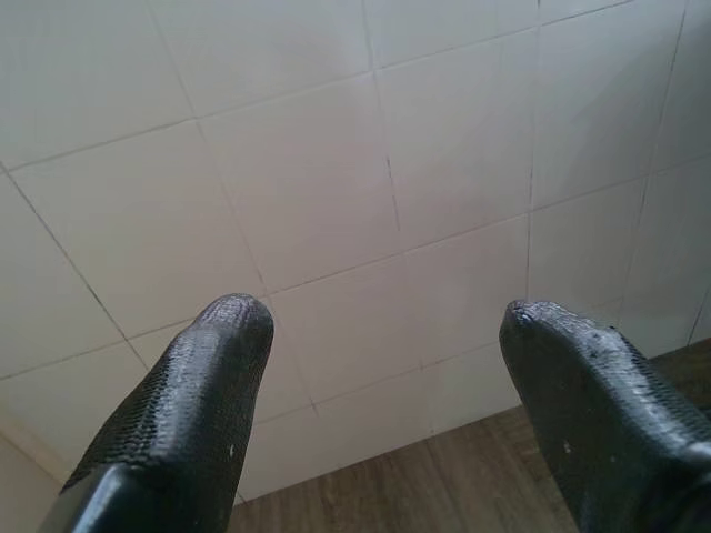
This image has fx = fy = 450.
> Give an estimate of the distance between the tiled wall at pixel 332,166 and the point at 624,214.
49.6 cm
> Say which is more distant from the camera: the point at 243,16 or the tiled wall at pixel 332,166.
the tiled wall at pixel 332,166
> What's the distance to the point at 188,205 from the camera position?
52.9 cm
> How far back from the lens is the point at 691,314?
94.1 cm
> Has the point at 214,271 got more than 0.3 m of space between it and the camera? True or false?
true
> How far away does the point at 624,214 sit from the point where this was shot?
72.4 cm
